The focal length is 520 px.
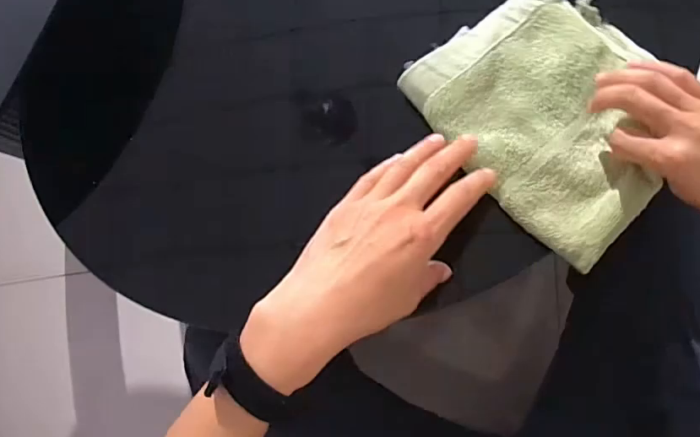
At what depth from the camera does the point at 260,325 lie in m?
0.280

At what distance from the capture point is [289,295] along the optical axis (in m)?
0.285

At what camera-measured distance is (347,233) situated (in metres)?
0.299

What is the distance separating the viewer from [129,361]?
0.840m

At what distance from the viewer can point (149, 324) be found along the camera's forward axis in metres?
0.848

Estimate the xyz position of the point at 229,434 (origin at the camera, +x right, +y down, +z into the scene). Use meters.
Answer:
(-0.072, 0.118, 0.270)

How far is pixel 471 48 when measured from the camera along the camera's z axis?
386 mm

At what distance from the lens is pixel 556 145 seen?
361mm

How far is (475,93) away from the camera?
1.227ft

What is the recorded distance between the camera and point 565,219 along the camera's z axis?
34.4 centimetres

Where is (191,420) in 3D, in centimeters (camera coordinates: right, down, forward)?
(-9.8, 11.5, 28.1)

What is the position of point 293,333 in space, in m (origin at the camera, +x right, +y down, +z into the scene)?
(-0.031, 0.060, 0.271)
